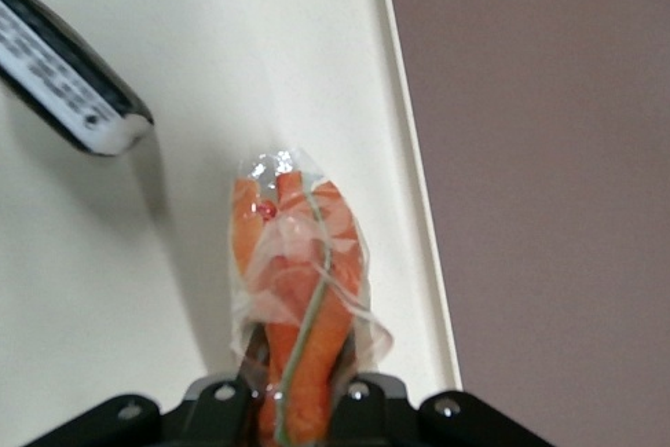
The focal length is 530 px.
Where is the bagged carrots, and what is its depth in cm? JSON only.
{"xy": [301, 288], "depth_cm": 14.2}
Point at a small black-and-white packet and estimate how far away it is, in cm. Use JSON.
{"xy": [40, 61], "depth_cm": 18.4}
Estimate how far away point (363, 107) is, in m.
0.27
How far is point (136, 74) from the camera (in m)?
0.24
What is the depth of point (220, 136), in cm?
25.0
